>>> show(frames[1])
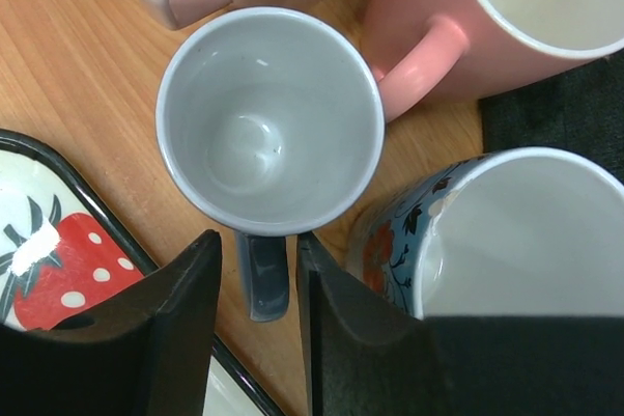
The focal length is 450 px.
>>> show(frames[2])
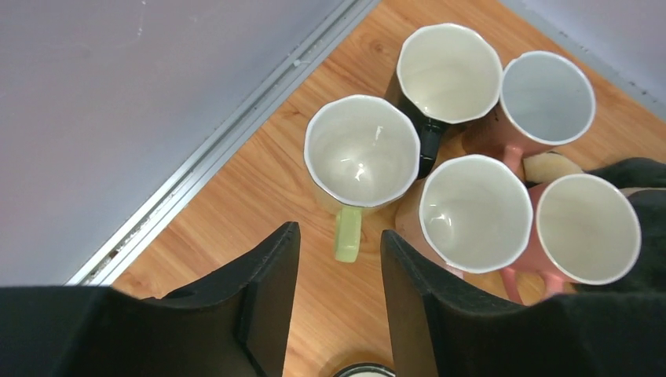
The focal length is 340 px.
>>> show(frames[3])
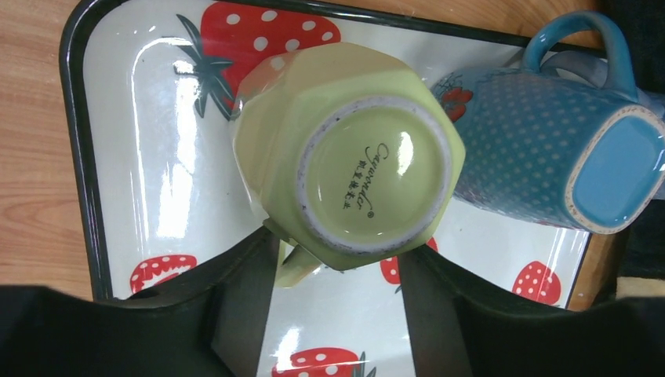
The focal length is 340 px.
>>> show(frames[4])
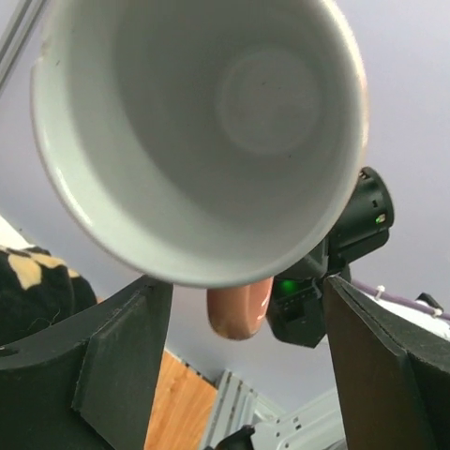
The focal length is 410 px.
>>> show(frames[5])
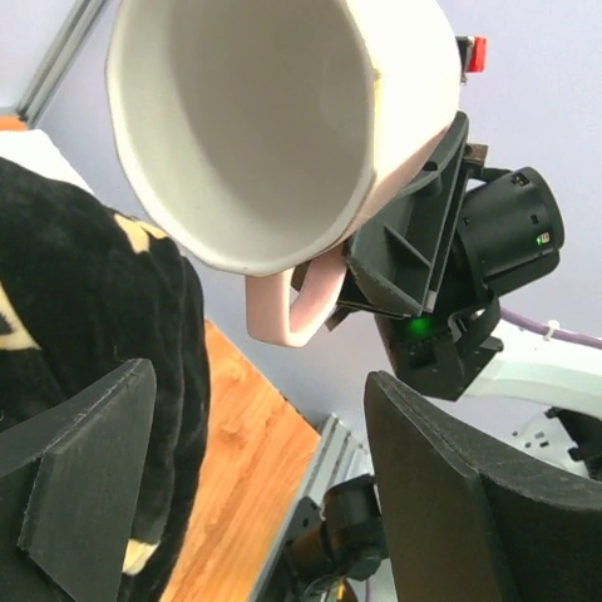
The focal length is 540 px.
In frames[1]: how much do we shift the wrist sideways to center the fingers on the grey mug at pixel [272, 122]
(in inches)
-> Right: 0.2 in
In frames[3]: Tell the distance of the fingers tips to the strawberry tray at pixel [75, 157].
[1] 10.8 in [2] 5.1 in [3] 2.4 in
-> 2
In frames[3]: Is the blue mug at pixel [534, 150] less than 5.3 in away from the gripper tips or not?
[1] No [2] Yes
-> 2
